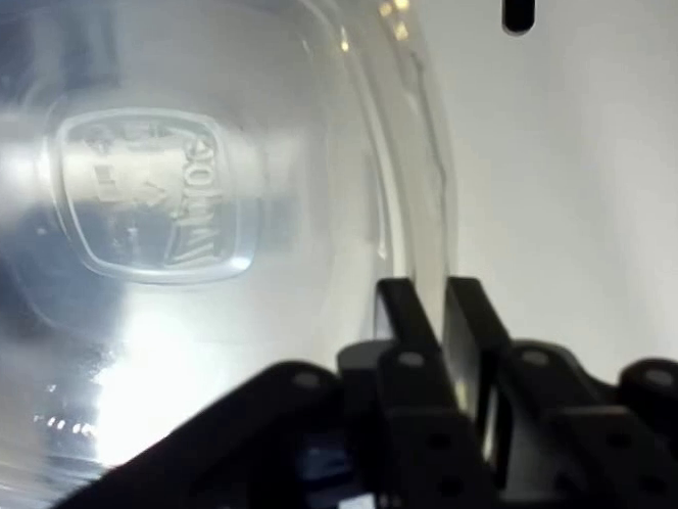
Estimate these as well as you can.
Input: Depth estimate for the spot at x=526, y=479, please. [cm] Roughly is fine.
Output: 12 centimeters
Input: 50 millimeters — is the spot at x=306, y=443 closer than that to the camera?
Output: No
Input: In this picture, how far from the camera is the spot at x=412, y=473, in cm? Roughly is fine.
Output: 9 centimeters
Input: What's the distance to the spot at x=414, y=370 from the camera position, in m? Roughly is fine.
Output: 0.13 meters
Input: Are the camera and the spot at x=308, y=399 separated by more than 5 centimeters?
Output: Yes
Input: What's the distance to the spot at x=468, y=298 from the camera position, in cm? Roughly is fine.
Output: 16 centimeters
